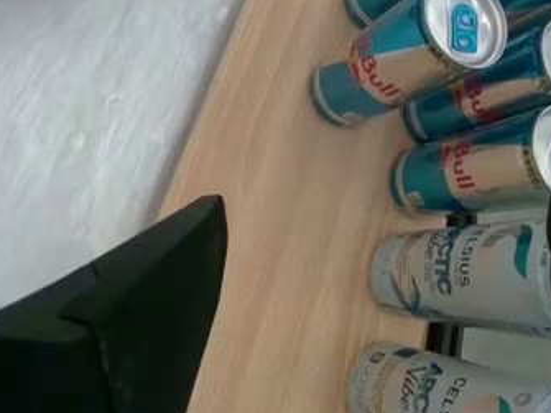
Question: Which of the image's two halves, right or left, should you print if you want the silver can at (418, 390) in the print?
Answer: right

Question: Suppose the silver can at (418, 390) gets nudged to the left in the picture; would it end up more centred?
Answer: yes

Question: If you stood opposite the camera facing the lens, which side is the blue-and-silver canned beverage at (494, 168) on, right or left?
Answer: left

